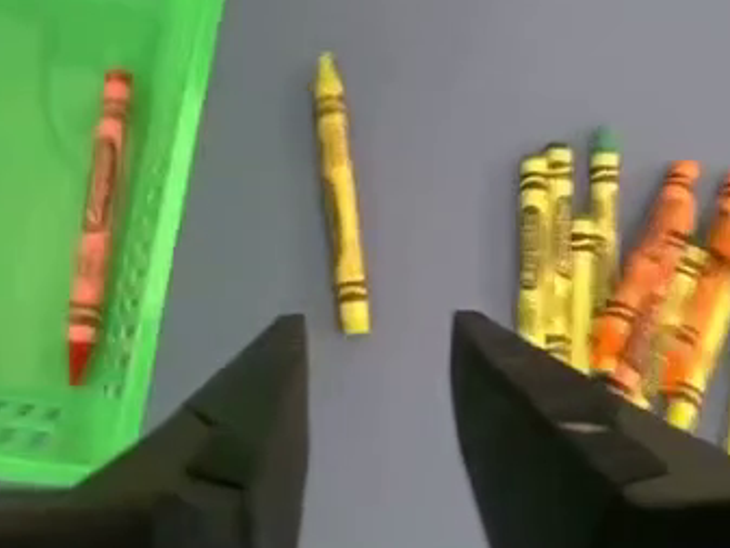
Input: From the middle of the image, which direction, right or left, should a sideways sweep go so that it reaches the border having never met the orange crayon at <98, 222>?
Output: Right
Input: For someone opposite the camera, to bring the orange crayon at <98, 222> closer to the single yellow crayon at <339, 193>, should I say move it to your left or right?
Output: Left
